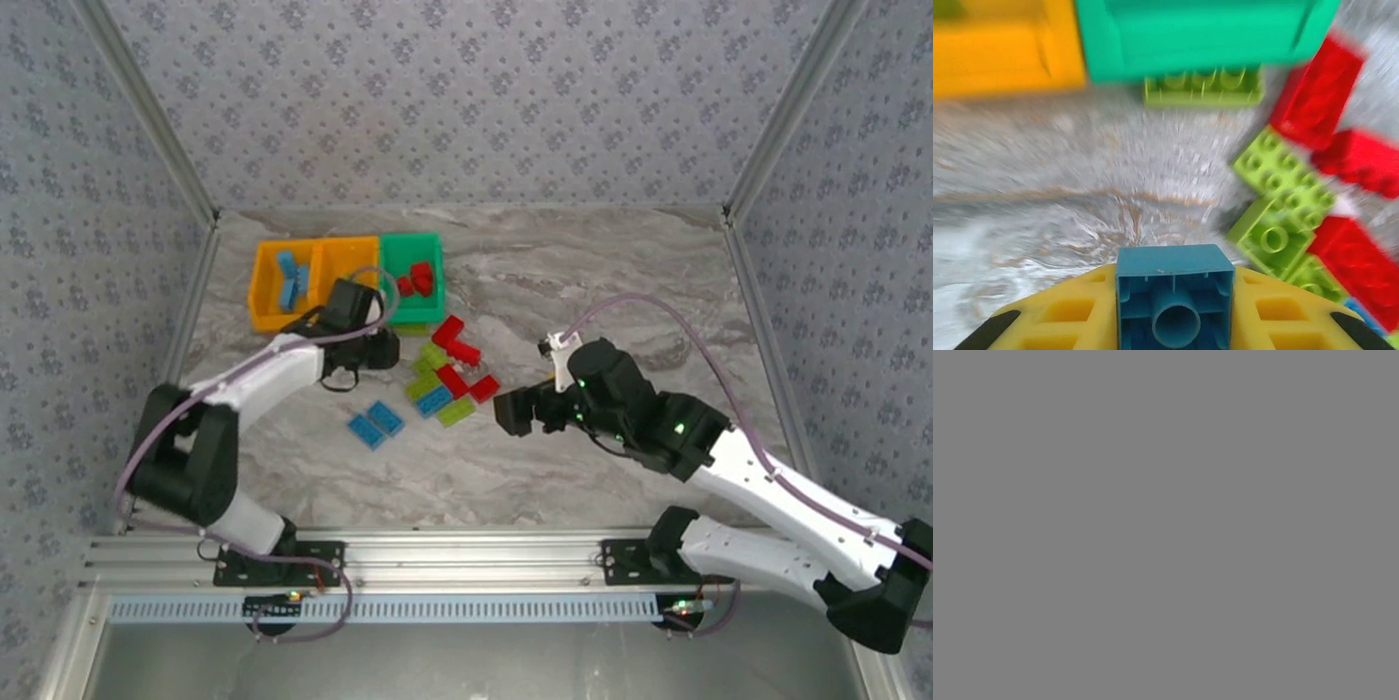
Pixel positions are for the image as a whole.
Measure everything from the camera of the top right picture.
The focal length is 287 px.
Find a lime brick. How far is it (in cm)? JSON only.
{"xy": [1202, 87], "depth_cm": 15.1}
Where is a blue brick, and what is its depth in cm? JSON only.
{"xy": [1175, 280], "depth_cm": 7.6}
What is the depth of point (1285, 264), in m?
0.151
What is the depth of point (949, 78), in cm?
11.5
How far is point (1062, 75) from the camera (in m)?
0.125
